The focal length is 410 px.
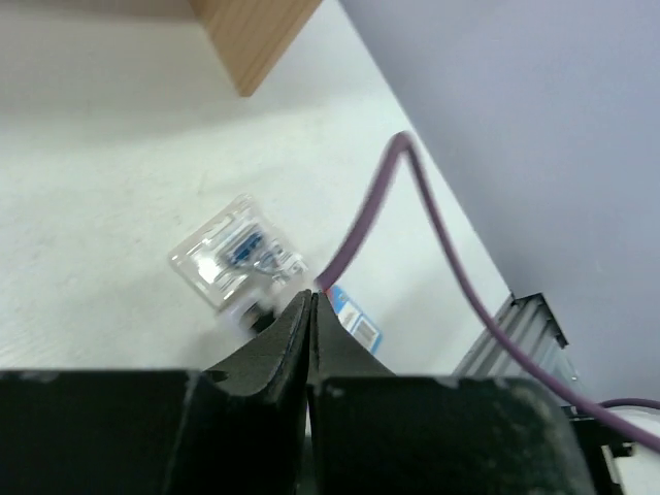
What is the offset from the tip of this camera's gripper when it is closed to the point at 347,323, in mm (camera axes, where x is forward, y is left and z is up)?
(215, -22, -47)

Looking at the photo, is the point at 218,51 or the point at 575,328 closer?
the point at 218,51

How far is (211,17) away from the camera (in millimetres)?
407

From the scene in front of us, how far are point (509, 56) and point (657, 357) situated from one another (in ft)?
1.56

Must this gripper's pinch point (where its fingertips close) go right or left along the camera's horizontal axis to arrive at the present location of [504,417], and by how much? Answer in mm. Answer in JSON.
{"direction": "right", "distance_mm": 19}

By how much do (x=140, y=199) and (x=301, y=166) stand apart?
0.18 metres

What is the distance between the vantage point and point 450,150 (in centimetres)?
65.4

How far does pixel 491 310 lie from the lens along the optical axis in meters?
0.56

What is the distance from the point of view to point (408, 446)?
0.03 metres

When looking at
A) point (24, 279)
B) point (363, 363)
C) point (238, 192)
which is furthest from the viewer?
point (238, 192)

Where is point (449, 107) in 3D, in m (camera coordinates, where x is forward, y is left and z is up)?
(0.630, -0.189, 0.225)

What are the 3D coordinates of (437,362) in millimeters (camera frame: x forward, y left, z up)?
(453, -123, -124)

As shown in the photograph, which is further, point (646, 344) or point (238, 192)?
point (646, 344)

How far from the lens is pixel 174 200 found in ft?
1.08

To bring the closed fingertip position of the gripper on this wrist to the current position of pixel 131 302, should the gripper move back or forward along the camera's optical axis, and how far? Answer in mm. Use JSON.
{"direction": "forward", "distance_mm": 133}

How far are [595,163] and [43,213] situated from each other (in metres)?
0.62

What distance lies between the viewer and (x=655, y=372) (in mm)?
581

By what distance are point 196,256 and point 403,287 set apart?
241 mm

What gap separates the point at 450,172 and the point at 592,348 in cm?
35.3

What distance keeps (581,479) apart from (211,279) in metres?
0.31

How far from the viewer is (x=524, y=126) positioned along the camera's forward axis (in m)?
0.57

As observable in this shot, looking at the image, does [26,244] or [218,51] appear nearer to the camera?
[26,244]

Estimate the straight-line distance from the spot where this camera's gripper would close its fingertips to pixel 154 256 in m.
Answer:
0.20

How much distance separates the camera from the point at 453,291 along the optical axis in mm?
522

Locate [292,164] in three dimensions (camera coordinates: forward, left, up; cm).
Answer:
(42.9, 3.8, 9.3)

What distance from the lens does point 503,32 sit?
0.55m

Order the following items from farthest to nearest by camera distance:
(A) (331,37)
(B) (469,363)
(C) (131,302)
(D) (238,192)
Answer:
(A) (331,37) → (B) (469,363) → (D) (238,192) → (C) (131,302)
